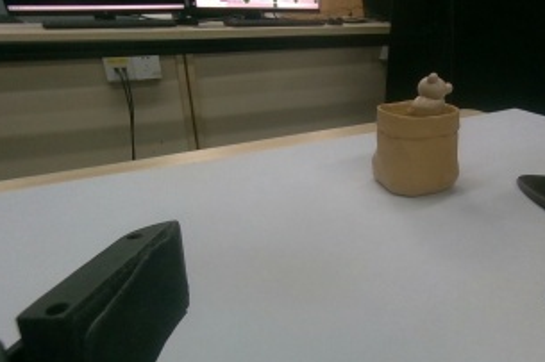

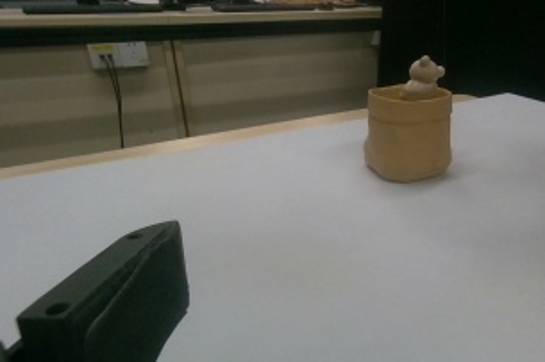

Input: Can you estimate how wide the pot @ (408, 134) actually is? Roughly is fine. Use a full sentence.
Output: To fit around the pot @ (408, 134), the fingers should spread 7cm.
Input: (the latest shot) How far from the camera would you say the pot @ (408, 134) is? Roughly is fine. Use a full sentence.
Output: The range from the camera to the pot @ (408, 134) is 34cm.
